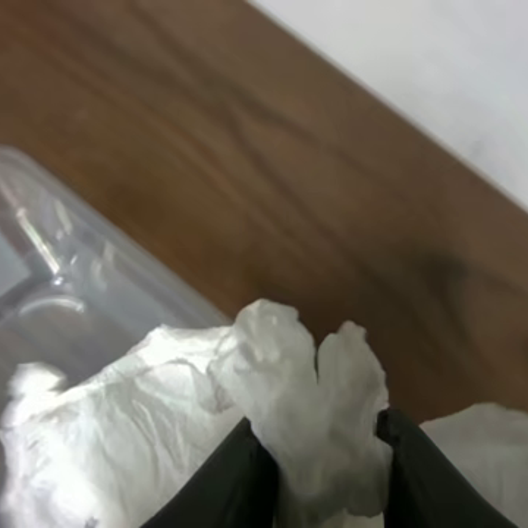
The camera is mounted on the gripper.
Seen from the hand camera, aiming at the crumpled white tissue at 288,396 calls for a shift up.
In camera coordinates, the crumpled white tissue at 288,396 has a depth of 8.5 centimetres.
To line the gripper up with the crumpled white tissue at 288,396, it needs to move 0.5 centimetres to the left.
